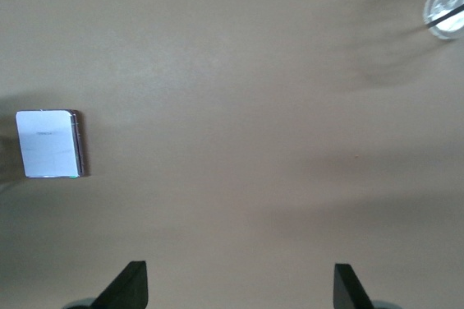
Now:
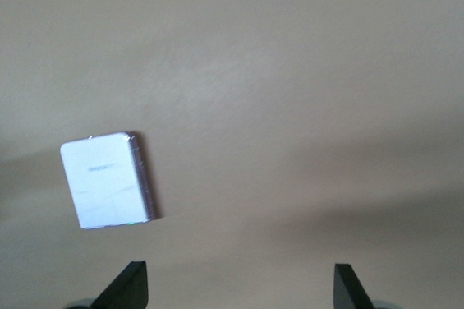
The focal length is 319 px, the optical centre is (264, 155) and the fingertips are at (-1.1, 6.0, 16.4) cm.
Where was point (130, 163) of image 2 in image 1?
[71, 133]
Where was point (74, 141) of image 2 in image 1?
[27, 111]
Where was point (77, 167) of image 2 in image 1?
[28, 130]
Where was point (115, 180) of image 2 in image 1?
[57, 144]
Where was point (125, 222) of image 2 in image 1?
[60, 175]
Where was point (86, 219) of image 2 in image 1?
[30, 170]
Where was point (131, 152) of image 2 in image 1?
[72, 125]
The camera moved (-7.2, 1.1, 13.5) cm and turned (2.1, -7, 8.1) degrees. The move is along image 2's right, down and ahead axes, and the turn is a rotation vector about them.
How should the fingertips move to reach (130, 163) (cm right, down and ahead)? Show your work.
In image 1: (71, 133)
Lens distortion: small, but the parallax is too slight for a reliable depth
Depth ≈ 28.6 cm
Right of the camera = (x − centre x) × depth ÷ focal length = (130 − 264) × 28.6 ÷ 319 = -12.0 cm
Down from the camera = (y − centre y) × depth ÷ focal length = (163 − 155) × 28.6 ÷ 319 = 0.7 cm
From the fingertips = (right, down, depth) − fingertips = (-12.0, 0.7, 28.6) − (-1.1, 6.0, 16.4) = (-10.9, -5.3, 12.2) cm
Between the fingers? no
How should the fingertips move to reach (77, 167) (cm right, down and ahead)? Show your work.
In image 1: (28, 130)
Lens distortion: small
With the camera's turn undone = (28, 130) rotated by (-2.1, 7, -8.1) degrees = (83, 171)
Shift in x = 83 − 77 = 6 px, too small to triangulate
Depth ≈ 29.7 cm
Right of the camera ≈ -17.6 cm
Down from the camera ≈ 1.1 cm
From the fingertips = (right, down, depth) − fingertips = (-17.6, 1.1, 29.7) − (-1.1, 6.0, 16.4) = (-16.5, -4.9, 13.3) cm
Between the fingers? no
